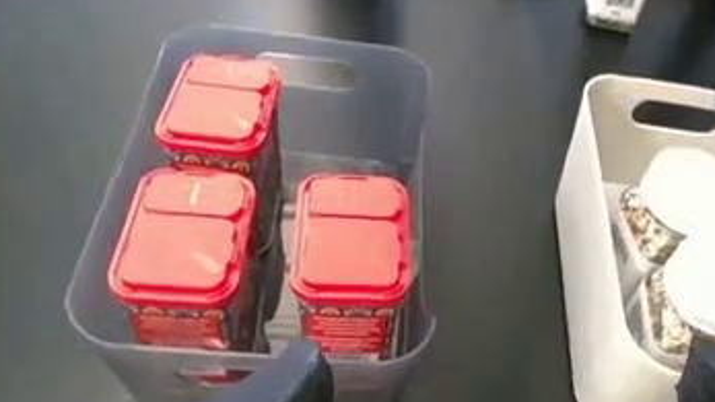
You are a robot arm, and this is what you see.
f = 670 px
State which way the white-capped spice jar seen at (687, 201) must move sideways for it to be horizontally centred in the photo.

left

Would the fingertips end up beyond the white-capped spice jar if the gripper moved forward exactly 10 centimeters? Yes or no?

no

